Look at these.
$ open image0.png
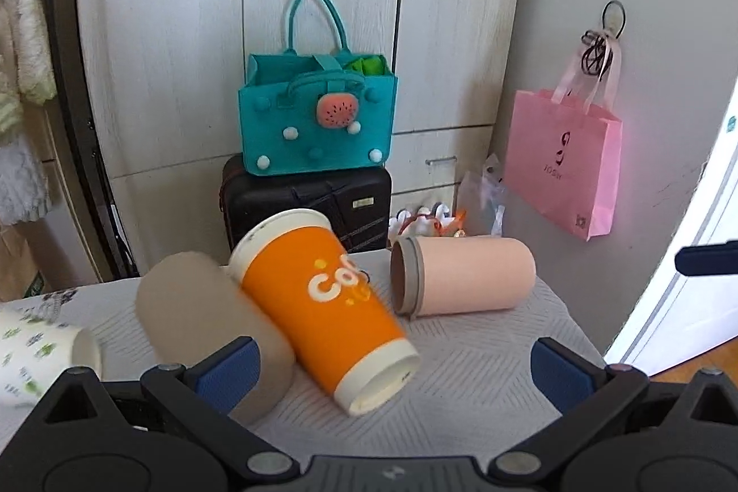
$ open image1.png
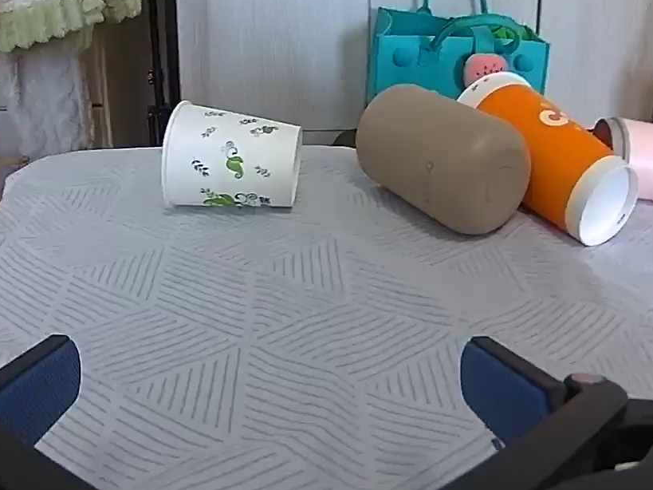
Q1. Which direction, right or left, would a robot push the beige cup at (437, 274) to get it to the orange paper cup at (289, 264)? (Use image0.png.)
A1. Left

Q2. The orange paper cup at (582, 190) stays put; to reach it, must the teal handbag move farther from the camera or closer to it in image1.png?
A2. Closer

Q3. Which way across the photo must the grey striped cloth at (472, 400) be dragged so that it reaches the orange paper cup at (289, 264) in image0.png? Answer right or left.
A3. Left

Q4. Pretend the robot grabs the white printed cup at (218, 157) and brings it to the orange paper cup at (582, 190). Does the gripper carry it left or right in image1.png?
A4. Right

